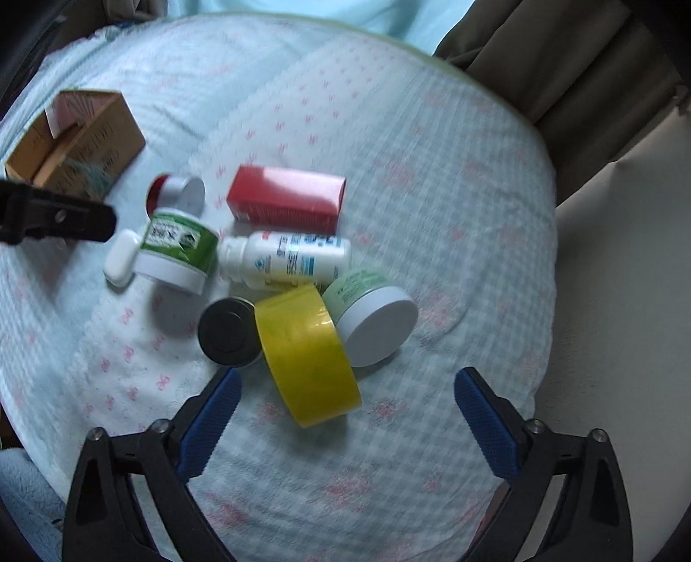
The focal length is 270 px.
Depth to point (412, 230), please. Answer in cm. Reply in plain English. Point (412, 230) appears at a camera distance of 25.7 centimetres.
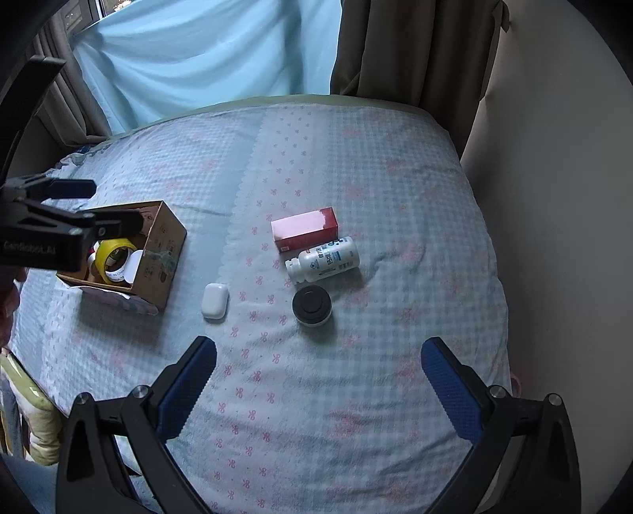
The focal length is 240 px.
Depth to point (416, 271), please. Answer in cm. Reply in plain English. Point (416, 271) appears at a camera distance of 36.2 centimetres.
